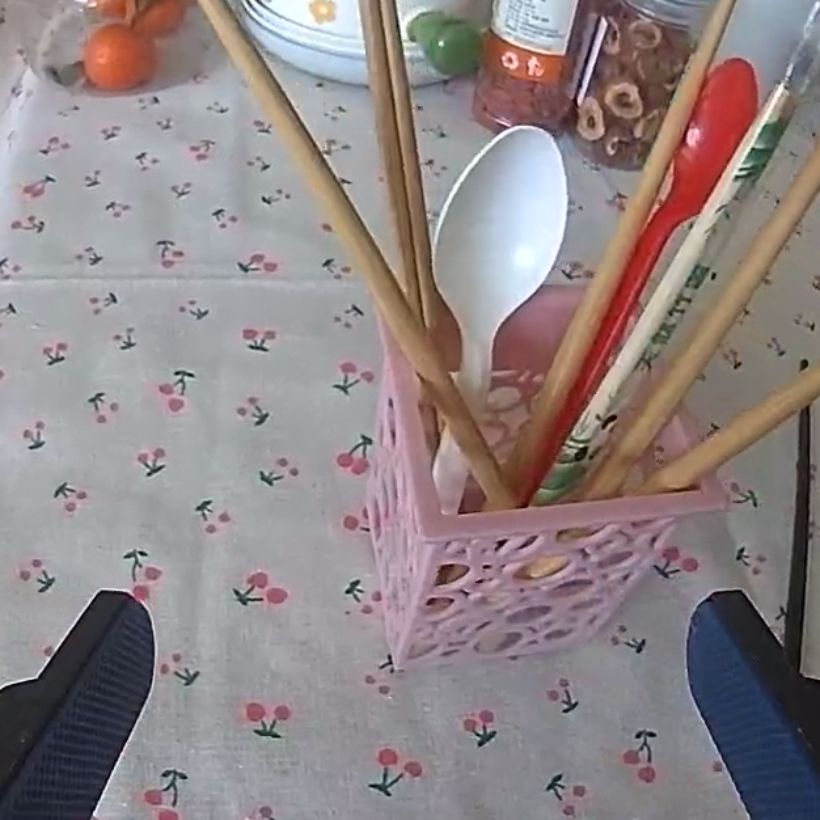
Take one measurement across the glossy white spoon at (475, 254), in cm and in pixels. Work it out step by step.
Physical size ≈ 3.3 cm
Edges: (434, 234), (540, 286)
Apparent size = √((540 − 434)² + (286 − 234)²) = 118 px
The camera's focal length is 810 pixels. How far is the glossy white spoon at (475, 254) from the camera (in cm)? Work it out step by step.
Distance from the camera = focal length × physical size ÷ apparent size = 810 × 3.3 ÷ 118 = 22.7 cm
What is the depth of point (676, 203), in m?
0.212
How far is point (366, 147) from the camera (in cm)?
42.5
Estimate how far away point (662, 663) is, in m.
0.265
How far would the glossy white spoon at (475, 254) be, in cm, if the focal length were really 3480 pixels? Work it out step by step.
Distance from the camera = focal length × physical size ÷ apparent size = 3480 × 3.3 ÷ 118 = 97.3 cm
